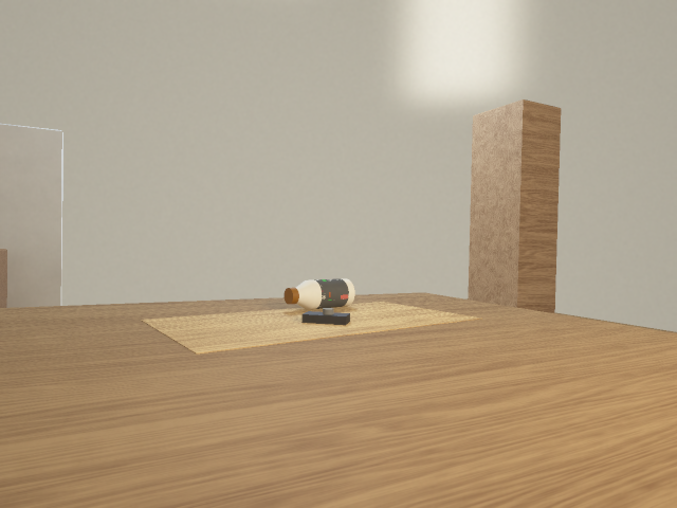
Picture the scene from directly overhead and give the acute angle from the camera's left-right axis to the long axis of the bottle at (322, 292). 39 deg
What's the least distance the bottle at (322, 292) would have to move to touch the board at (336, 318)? 3.1in
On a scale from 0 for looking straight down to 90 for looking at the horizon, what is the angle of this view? 89 deg
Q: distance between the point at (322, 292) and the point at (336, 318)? 5.8in
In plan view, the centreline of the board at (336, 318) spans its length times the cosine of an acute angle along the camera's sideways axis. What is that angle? 13 deg
